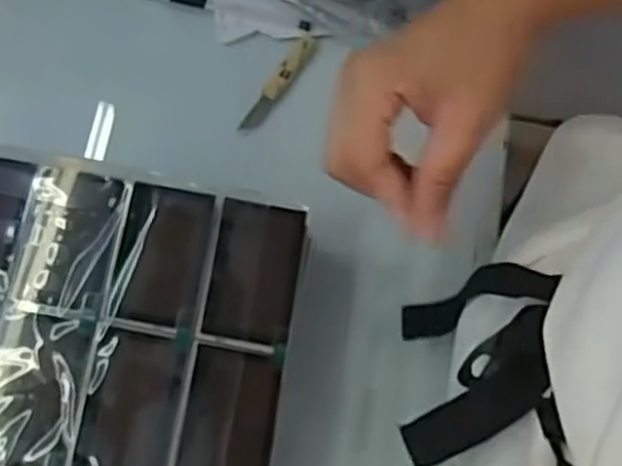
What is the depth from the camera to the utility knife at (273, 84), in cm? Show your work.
Edges: (314, 36), (242, 131)
Real span parallel to the image plane ≈ 9.1 cm
Apparent span = sqrt((314 - 242)^2 + (131 - 36)^2) = 119 px
Focal length ≈ 770 px
Distance = focal length * real span / apparent span = 770 * 9.1 / 119 = 58.9 cm
